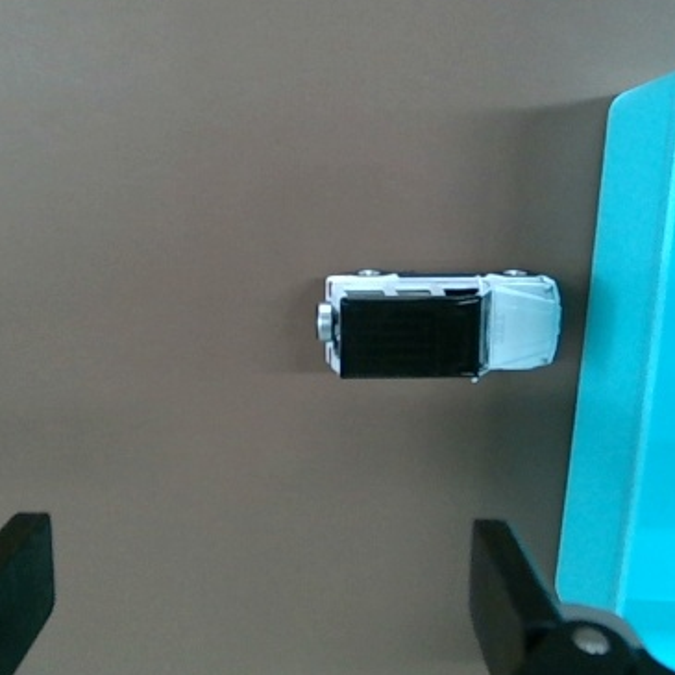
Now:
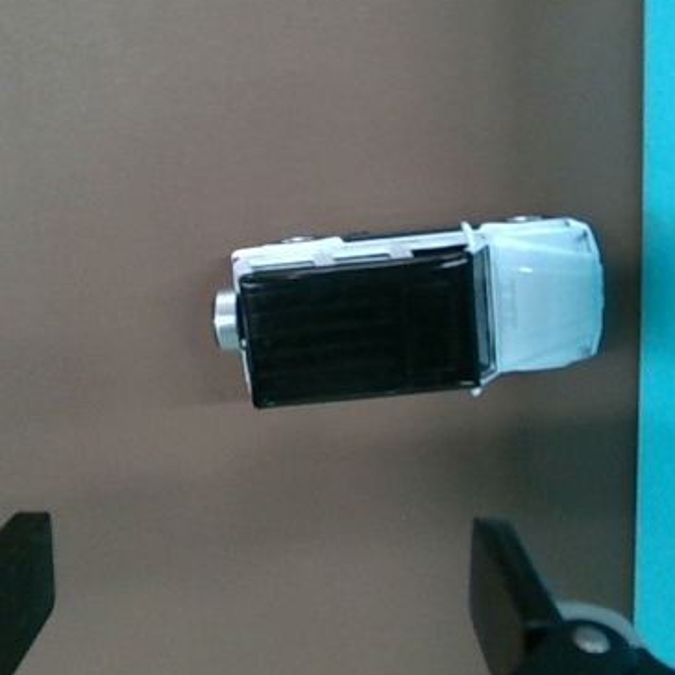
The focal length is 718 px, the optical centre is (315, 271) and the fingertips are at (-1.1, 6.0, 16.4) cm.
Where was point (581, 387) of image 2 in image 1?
[540, 381]
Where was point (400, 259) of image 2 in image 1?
[437, 296]
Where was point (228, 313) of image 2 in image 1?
[325, 317]
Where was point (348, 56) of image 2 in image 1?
[411, 156]
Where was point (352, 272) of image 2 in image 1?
[408, 302]
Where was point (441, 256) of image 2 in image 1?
[462, 296]
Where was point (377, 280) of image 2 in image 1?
[423, 308]
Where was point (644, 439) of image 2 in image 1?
[577, 416]
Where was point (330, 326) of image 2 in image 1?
[391, 332]
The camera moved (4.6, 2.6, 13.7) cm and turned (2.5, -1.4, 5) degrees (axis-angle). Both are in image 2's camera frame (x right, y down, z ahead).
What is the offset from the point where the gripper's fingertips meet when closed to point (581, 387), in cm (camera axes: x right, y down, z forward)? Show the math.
Match in image 1: (540, 381)
Lens distortion: small, but there's too little parallax to triangulate reliably
Estimated depth ≈ 27.0 cm
Right of the camera = (x - centre x) · depth / focal length = (581 - 315) · 27.0 / 718 = 10.0 cm
Down from the camera = (y - centre y) · depth / focal length = (387 - 271) · 27.0 / 718 = 4.4 cm
Offset = (right, down, depth) - fingertips = (10.0, 4.4, 27.0) - (-1.1, 6.0, 16.4) = (11.1, -1.6, 10.6) cm
Between the fingers? no
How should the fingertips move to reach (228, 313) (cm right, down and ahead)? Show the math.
Match in image 1: (325, 317)
Lens distortion: small
Corrected for the turn = (325, 317) rotated by (-2.5, 1.4, -5) degrees = (348, 347)
Disparity in x = 348 - 228 = 120 px
Pixels from centre = 348 - 315 = 33 px
Depth = (focal length · move right - pixels from centre · move ahead) / disparity = (718 · 4.6 - 33 · 13.7) / 120 = (3302.8 - 452.1) / 120 = 2850.7 / 120 = 23.8 cm
Right of the camera = (x - centre x) · depth / focal length = (228 - 315) · 23.8 / 718 = -2.9 cm
Down from the camera = (y - centre y) · depth / focal length = (313 - 271) · 23.8 / 718 = 1.4 cm
Offset = (right, down, depth) - fingertips = (-2.9, 1.4, 23.8) - (-1.1, 6.0, 16.4) = (-1.8, -4.6, 7.4) cm
Between the fingers? no
